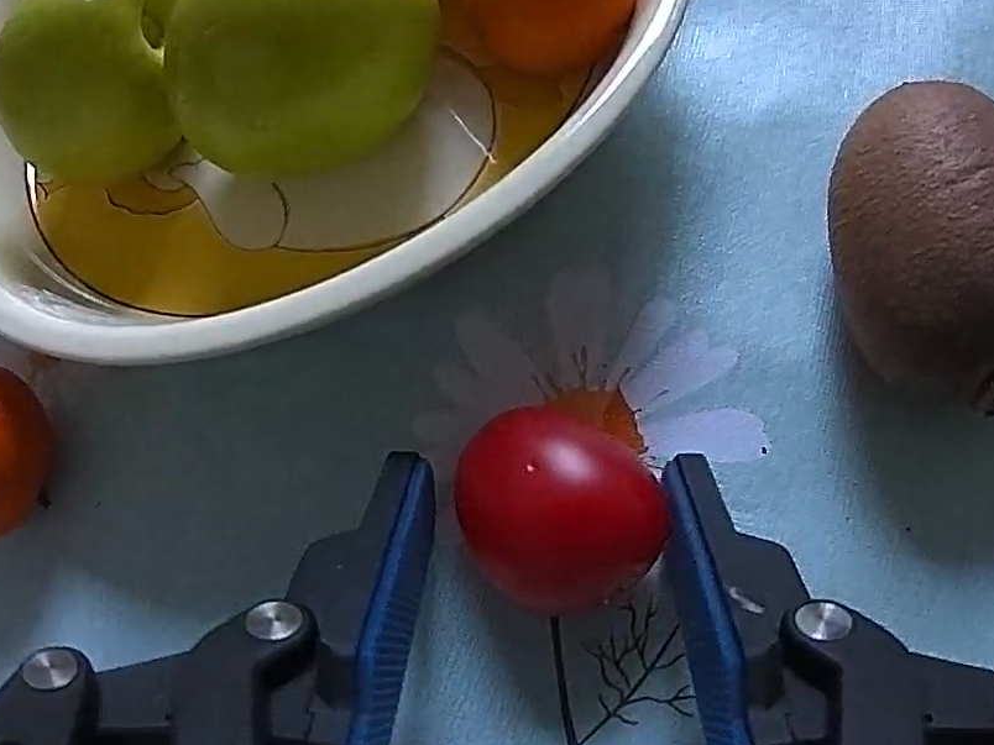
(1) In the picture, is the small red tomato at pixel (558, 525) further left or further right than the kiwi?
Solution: Left
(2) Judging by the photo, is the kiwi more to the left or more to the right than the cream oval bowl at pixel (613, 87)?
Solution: Right
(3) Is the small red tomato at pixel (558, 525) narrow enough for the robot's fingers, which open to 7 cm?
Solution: Yep
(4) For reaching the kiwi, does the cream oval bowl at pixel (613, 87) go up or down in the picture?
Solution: Down
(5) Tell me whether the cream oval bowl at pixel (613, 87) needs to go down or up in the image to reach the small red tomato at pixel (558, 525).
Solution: Down
